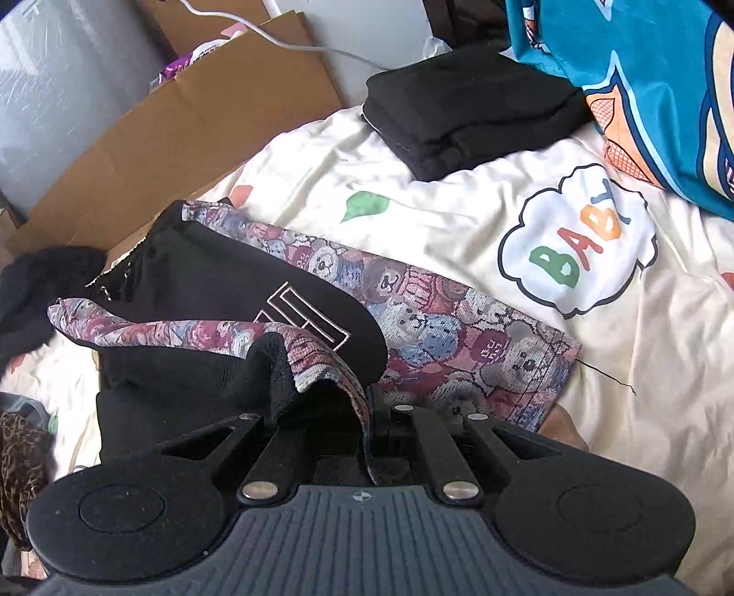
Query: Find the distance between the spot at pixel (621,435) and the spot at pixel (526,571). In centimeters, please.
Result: 16.2 cm
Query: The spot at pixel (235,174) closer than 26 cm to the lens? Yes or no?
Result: No
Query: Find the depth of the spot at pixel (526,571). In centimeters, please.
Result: 3.6 cm
